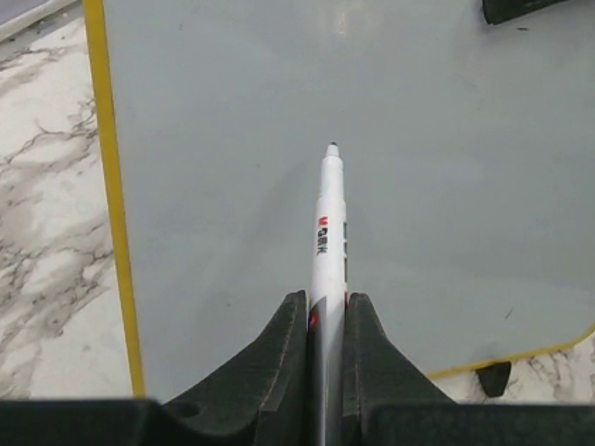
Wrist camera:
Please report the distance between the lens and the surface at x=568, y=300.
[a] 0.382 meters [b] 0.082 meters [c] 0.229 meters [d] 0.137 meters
[a]
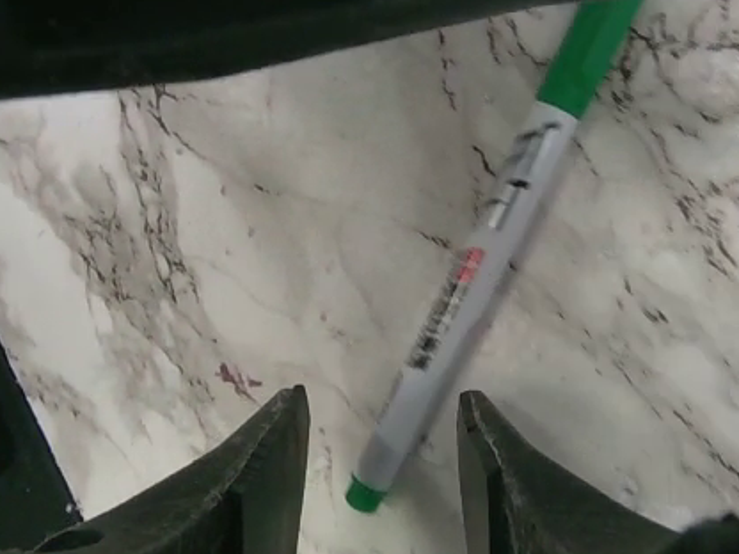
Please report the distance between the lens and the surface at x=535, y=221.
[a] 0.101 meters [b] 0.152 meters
[b]
